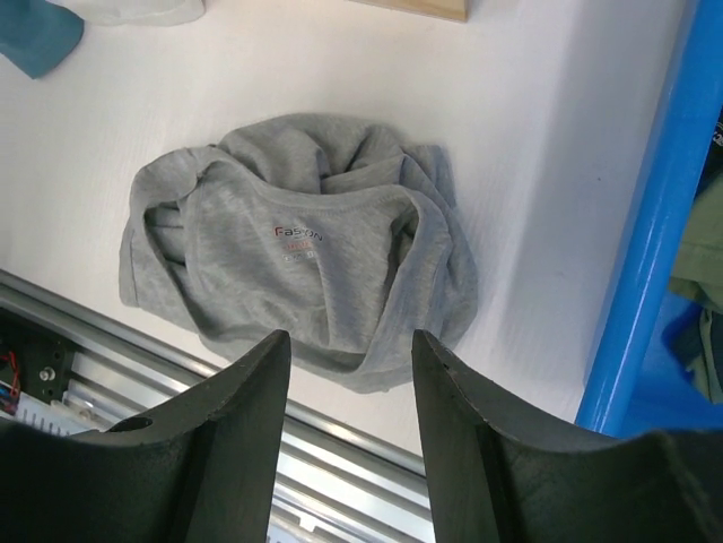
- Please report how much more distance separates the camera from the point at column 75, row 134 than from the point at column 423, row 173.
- About 0.10 meters.
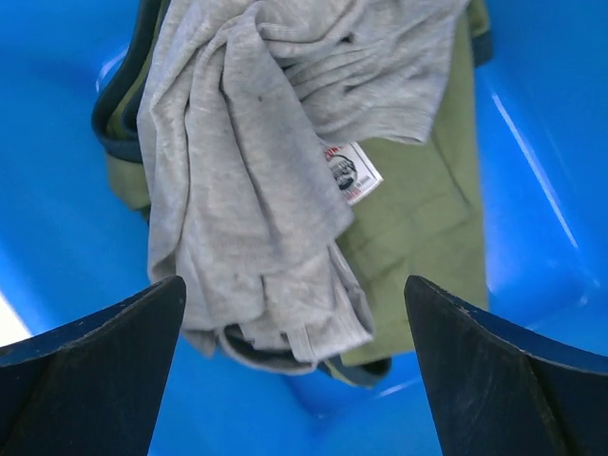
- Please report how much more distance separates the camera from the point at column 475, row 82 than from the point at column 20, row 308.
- About 0.06 meters.
